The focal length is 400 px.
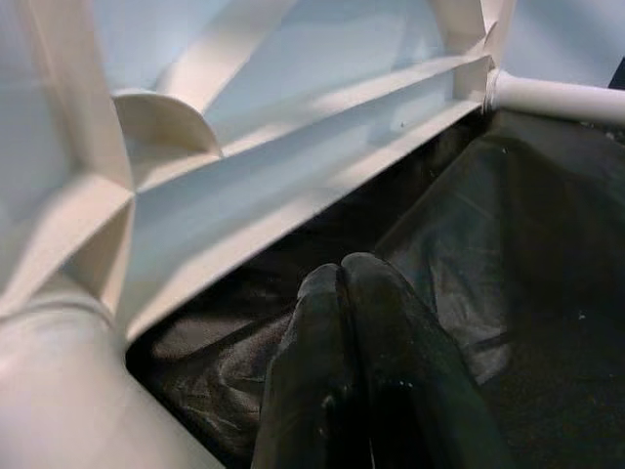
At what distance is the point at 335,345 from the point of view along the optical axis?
63 millimetres

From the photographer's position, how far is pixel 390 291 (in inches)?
2.87

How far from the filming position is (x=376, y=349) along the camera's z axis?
6.2 centimetres

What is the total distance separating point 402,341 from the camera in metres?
0.06

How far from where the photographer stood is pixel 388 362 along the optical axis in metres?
0.06

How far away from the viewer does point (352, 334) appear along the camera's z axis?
6.7cm

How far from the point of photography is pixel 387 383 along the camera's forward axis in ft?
0.19
